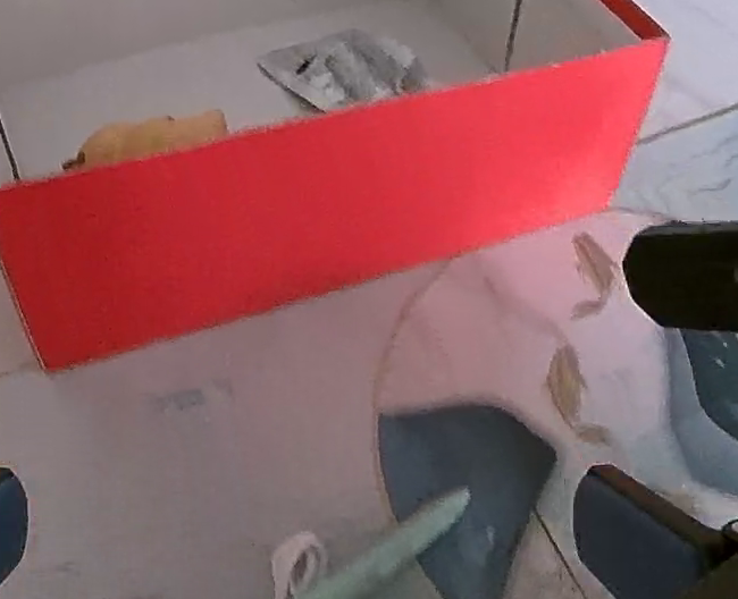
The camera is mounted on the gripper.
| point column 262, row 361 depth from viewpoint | 34.7 centimeters |
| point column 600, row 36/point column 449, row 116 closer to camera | point column 449, row 116 |
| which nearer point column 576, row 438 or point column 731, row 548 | point column 731, row 548 |
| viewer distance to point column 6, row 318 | 34.9 centimeters |
